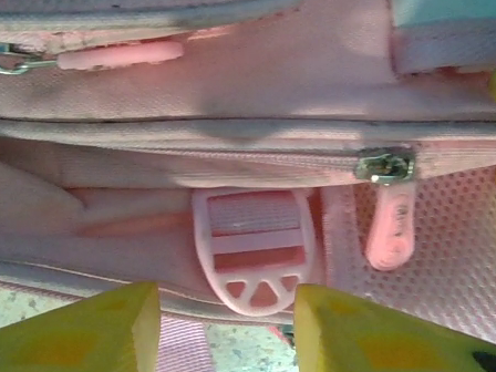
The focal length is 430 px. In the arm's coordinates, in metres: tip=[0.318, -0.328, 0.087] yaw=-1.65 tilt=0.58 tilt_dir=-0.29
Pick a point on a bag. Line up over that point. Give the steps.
Bag: at (292, 126)
Going straight down, the gripper lands at: (215, 285)
Error right in the picture ≈ 0.018 m
Error up in the picture ≈ 0.041 m
Picture right, in the arm's axes = (cos(yaw), sin(yaw)) = (cos(-1.65), sin(-1.65)) = (-0.079, -0.997)
Picture up, in the arm's axes = (-sin(yaw), cos(yaw)) = (0.997, -0.079)
Move = error right · picture right + error up · picture up = 0.018 · (-0.079, -0.997) + 0.041 · (0.997, -0.079) = (0.039, -0.021) m
Goal = tip + move = (0.318, -0.328) + (0.039, -0.021) = (0.357, -0.349) m
Length of the move = √(0.039² + (-0.021)²) = 0.044 m
Lined up already (within 0.02 m)? 0.044 ≥ 0.02, so no
